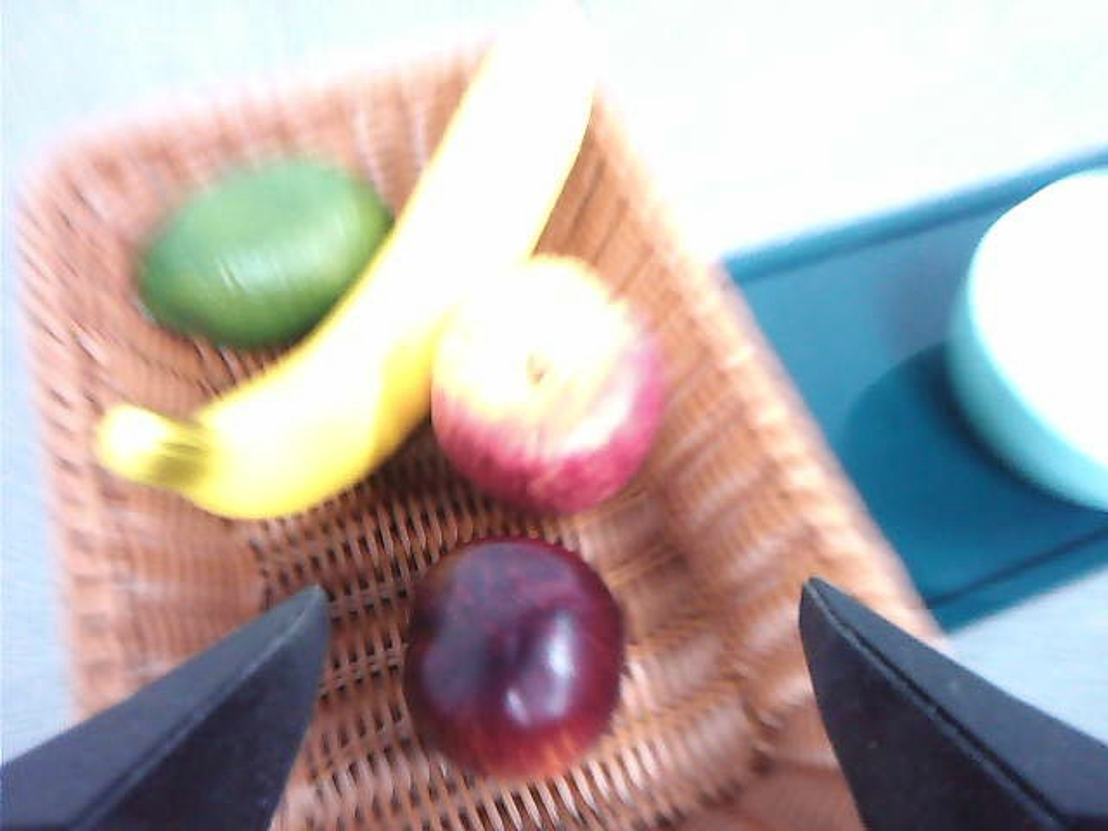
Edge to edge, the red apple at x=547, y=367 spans 6.9cm.
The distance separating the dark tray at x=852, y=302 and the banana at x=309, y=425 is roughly 22.1cm.
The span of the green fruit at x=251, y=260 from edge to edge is 7.3cm.
